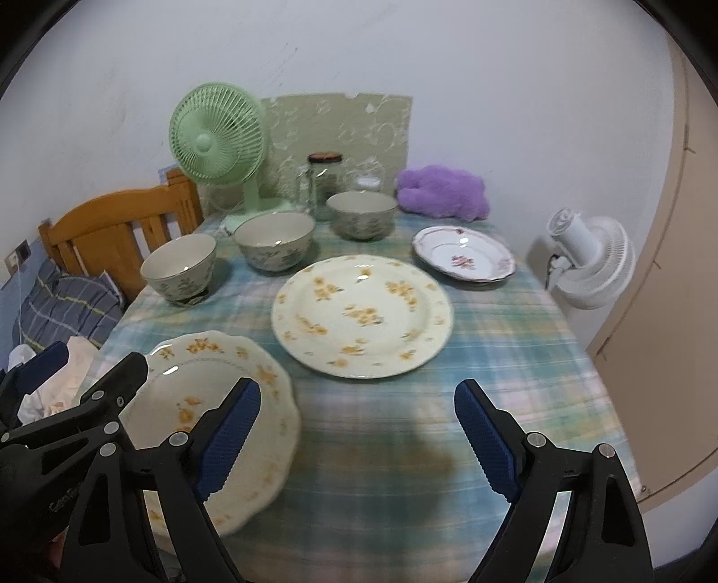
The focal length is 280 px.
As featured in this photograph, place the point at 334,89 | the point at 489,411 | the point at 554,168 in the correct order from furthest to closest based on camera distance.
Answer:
the point at 554,168 > the point at 334,89 > the point at 489,411

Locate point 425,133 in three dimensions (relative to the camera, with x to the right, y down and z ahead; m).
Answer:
(0.163, -0.413, 0.553)

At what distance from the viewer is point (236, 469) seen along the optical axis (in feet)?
0.615

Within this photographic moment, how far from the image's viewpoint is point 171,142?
0.374 metres

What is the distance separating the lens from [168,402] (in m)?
0.229

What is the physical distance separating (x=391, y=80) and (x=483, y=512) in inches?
29.45

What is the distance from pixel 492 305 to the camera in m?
0.368

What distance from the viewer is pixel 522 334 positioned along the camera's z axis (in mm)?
324

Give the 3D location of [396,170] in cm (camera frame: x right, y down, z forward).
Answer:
(9.7, -33.6, 61.7)

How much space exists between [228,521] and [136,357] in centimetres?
12.9

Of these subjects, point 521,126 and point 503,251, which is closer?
point 503,251

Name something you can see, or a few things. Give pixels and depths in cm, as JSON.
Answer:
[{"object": "small red-flower plate", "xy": [465, 258], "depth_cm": 45.2}, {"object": "round yellow-flower plate", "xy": [364, 314], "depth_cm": 34.2}, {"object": "checked tablecloth", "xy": [494, 341], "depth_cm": 31.5}, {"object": "white fan", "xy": [588, 265], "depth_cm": 53.5}]

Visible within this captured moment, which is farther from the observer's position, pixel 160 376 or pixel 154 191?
pixel 154 191

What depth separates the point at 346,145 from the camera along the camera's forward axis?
1.897ft

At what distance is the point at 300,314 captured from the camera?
31.7cm

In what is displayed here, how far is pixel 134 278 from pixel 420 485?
3.515 ft

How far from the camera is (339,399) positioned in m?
0.258

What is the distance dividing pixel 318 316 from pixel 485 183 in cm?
59.4
